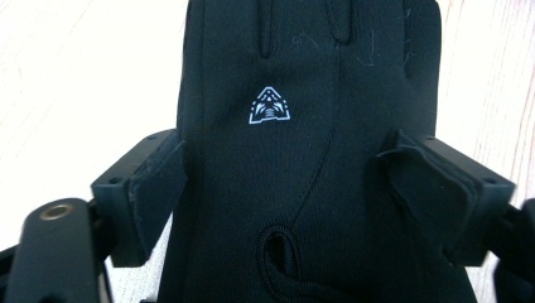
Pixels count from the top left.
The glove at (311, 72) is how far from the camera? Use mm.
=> That's 104 millimeters.
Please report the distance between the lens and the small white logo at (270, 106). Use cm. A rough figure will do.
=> About 10 centimeters from the camera.
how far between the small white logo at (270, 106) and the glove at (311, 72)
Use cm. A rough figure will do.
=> approx 2 centimeters
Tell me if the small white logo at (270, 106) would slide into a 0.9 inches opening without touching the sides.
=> yes
